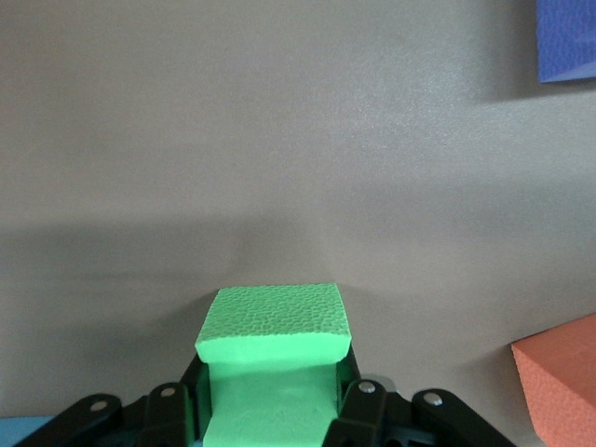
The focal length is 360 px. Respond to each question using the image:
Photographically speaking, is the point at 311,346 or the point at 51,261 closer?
the point at 311,346

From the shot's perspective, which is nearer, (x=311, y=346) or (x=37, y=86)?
(x=311, y=346)

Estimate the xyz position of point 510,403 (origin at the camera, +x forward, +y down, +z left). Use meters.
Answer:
(0.201, 0.100, -0.118)

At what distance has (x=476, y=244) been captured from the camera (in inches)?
7.43

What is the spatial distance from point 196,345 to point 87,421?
40 mm

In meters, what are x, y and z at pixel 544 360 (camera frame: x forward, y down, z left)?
(0.175, 0.067, -0.120)

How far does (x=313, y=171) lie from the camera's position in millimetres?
182

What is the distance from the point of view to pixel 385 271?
0.189 metres

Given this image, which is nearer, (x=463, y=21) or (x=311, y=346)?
(x=311, y=346)

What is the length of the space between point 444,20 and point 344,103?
63 millimetres

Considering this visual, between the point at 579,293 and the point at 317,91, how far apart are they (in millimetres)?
178

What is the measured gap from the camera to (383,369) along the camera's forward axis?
7.72 inches

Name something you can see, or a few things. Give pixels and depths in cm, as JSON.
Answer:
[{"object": "purple block", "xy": [566, 36], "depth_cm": 15.8}, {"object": "orange block", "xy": [559, 378], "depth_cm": 16.1}, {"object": "green block", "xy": [274, 358], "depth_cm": 13.3}]

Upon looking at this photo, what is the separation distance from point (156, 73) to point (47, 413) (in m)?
0.193

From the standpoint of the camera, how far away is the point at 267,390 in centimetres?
13.4

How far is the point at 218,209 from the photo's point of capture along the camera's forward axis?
0.184m

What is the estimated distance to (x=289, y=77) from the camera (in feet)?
0.578

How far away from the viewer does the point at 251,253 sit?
18.7 cm
